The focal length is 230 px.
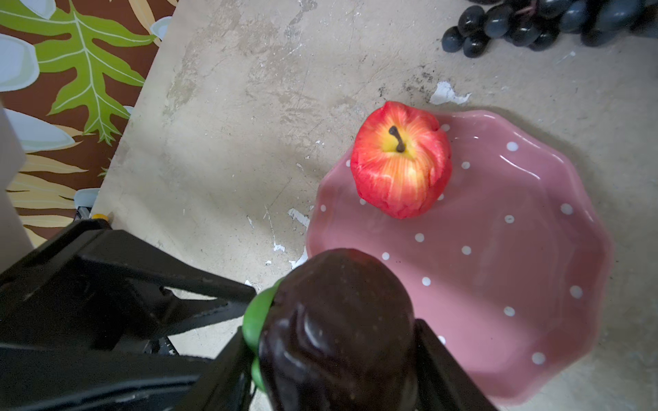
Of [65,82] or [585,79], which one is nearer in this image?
[585,79]

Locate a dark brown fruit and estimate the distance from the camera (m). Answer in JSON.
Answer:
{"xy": [338, 313], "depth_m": 0.071}

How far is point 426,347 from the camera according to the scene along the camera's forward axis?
72 mm

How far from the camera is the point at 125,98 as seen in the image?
0.50 m

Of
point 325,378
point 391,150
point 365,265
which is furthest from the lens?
point 391,150

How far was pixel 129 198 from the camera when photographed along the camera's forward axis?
1.380 ft

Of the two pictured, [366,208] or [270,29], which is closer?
[366,208]

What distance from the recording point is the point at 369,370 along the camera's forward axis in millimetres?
64

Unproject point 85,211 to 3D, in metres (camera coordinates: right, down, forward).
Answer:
(-0.540, 0.013, 0.514)

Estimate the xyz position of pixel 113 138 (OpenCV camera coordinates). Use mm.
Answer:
(-470, -137, 506)

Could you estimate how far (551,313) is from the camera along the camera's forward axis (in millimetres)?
143

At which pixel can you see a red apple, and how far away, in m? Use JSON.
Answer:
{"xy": [400, 160], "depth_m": 0.135}

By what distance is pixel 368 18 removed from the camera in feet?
0.84

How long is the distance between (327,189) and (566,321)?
0.18 meters

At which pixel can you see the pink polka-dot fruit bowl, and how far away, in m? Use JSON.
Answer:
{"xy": [498, 249], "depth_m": 0.162}

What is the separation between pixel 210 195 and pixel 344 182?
208 mm

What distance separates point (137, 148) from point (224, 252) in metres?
0.31

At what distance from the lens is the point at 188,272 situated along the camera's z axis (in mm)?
113

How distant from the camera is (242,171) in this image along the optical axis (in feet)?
0.99

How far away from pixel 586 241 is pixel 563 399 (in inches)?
3.67
